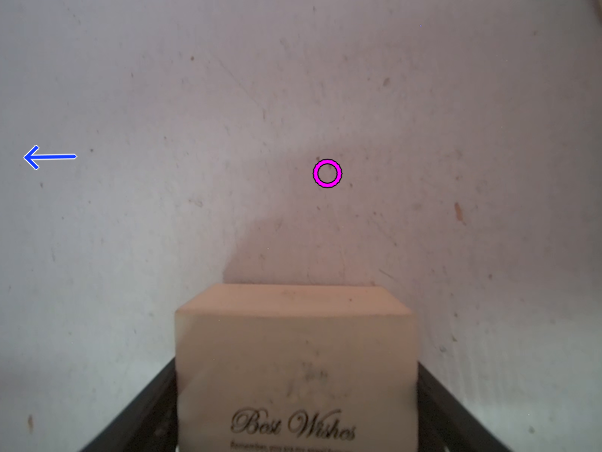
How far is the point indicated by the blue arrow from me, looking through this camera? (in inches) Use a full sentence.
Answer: Seen from the camera, the point indicated by the blue arrow lies at a depth of 5.2 inches.
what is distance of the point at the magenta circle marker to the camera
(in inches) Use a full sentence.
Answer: The point at the magenta circle marker has a depth from the camera of 4.6 inches.
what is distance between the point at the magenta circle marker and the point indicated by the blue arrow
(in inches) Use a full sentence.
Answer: A straight line from the point at the magenta circle marker to the point indicated by the blue arrow would be 6.4 inches long.
